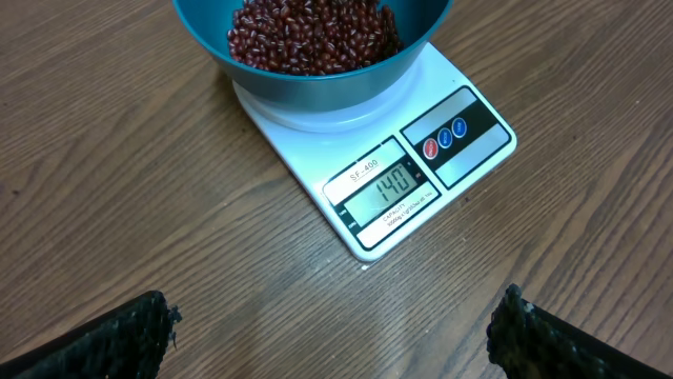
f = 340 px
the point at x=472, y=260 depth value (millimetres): 240
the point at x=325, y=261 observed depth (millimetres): 240
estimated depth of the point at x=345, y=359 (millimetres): 219
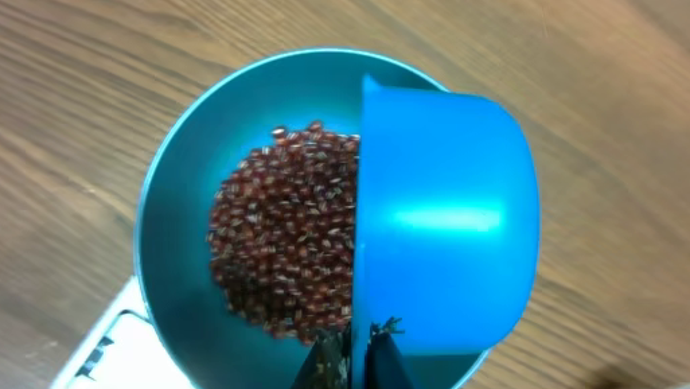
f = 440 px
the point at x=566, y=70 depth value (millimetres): 343
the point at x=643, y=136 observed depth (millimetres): 352
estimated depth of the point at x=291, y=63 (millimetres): 194
